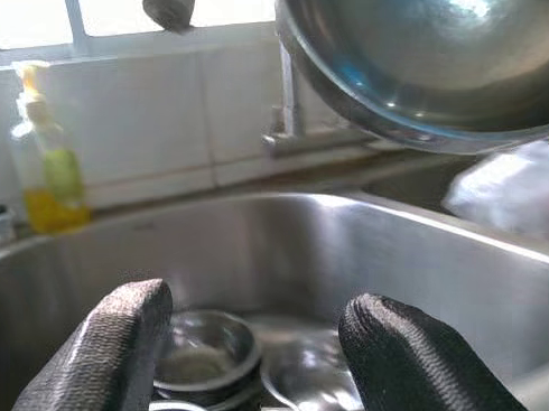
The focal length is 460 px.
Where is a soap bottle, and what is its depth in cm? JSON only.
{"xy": [44, 158], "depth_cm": 51.6}
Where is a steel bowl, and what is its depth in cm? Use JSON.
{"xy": [440, 66], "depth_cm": 19.0}
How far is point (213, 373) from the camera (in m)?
0.565
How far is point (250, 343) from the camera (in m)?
0.568
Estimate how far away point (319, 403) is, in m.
0.471
